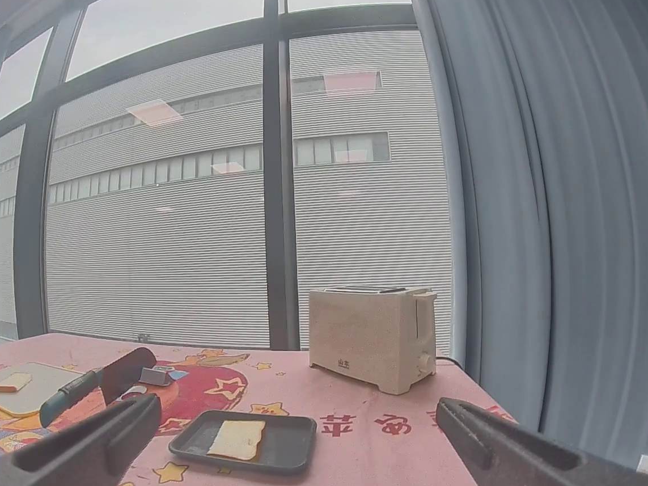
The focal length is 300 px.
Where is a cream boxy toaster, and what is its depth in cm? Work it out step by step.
Pixel: (375, 336)
Edges: (372, 288), (372, 383)
Apparent span = 383 - 288 = 95 px
Physical span ~ 15.9 cm
Depth = focal length * physical span / apparent span = 300 * 15.9 / 95 = 50.2 cm
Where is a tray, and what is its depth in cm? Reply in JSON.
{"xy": [287, 436], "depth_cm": 32.8}
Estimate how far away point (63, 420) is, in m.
0.320
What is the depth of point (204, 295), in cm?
118.7
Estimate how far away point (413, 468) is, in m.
0.251
